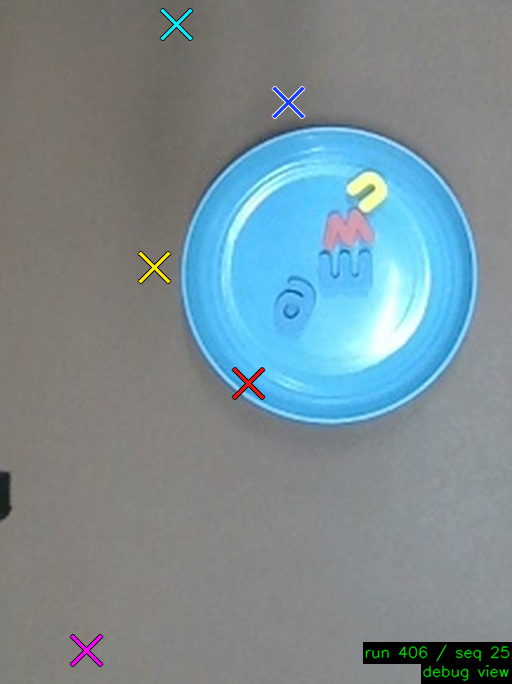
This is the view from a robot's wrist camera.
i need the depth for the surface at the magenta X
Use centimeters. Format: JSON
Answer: {"value_cm": 67}
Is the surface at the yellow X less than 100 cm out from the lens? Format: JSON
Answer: {"value": true}
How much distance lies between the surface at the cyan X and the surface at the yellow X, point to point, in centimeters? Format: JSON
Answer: {"value_cm": 17}
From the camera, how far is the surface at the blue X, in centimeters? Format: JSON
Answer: {"value_cm": 62}
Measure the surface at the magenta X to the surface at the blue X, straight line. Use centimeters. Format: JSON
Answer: {"value_cm": 41}
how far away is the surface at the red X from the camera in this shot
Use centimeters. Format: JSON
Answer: {"value_cm": 62}
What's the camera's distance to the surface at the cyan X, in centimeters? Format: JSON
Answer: {"value_cm": 63}
